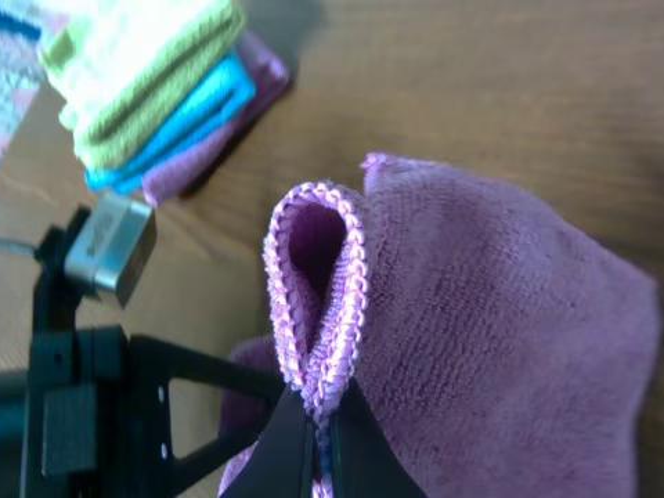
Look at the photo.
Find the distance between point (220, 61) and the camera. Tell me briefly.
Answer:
Around 0.306 m.
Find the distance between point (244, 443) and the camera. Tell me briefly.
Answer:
Around 0.191 m.
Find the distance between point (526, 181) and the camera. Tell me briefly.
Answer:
Around 0.210 m.
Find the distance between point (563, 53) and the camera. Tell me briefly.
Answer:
Around 0.222 m.
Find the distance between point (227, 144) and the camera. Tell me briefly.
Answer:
Around 0.350 m.
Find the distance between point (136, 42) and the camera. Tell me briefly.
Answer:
Around 0.306 m.
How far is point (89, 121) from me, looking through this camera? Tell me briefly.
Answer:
Around 0.295 m.
